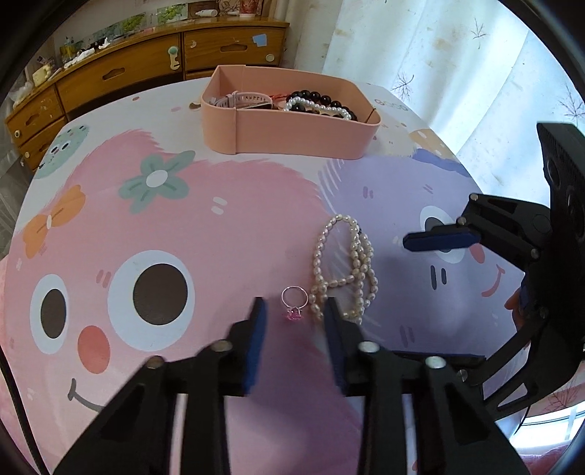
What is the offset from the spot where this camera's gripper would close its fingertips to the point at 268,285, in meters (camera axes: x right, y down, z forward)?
(-0.015, -0.011, 0.011)

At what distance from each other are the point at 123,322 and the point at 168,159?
0.485 feet

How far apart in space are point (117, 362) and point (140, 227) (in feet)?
0.328

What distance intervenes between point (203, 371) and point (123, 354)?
0.302 feet

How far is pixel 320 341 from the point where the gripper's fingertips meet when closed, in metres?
0.029

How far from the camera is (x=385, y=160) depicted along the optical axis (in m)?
0.228

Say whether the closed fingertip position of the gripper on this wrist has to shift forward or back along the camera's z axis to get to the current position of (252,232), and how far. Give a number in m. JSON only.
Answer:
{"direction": "forward", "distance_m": 0.027}

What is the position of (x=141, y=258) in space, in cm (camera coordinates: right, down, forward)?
(-10.6, 0.8, 13.3)

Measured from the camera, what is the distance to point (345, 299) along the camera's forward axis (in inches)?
5.70

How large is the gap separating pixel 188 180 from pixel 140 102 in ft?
0.722

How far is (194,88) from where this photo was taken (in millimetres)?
252

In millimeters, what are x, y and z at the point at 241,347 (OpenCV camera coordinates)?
(-19, 38, 79)

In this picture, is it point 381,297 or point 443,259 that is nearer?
point 381,297

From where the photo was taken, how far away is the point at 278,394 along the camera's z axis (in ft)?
0.366

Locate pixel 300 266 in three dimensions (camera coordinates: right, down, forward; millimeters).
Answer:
(6, 13, 151)

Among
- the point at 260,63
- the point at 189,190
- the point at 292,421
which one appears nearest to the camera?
the point at 292,421

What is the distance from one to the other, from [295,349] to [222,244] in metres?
0.083

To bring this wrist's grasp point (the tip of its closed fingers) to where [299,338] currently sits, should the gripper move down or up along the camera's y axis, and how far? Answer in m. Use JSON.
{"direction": "down", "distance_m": 0.021}

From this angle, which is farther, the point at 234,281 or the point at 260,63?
the point at 260,63

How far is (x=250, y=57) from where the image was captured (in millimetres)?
547

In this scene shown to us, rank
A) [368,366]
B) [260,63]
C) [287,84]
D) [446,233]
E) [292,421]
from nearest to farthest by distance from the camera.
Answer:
[368,366], [292,421], [446,233], [287,84], [260,63]

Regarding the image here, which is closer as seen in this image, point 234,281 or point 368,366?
point 368,366

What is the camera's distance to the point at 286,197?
177mm

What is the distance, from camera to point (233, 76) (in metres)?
0.215

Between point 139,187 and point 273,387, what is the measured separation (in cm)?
18.7

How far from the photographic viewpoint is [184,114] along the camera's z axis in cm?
21.5

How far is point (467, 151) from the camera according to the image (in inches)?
10.38
